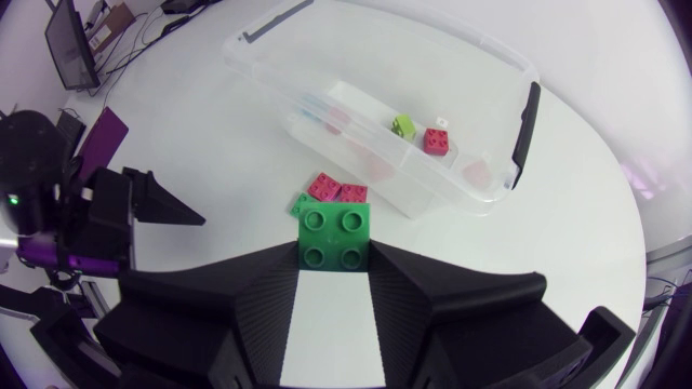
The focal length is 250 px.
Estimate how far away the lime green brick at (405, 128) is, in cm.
33.9
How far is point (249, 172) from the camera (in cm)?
34.6
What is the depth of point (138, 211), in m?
0.177
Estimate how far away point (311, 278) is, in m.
0.286
